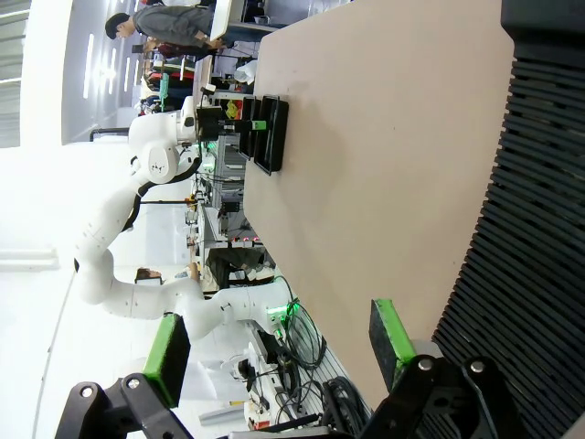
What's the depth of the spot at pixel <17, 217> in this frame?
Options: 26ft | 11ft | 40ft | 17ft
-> 11ft
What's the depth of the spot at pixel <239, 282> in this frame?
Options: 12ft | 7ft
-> 12ft
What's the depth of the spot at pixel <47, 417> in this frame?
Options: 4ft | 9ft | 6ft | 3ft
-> 6ft
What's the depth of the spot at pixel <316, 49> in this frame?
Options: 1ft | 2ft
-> 2ft
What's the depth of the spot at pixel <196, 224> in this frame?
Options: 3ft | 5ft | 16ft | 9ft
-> 9ft
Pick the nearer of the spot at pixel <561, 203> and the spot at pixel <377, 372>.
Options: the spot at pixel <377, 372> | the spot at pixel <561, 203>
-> the spot at pixel <561, 203>
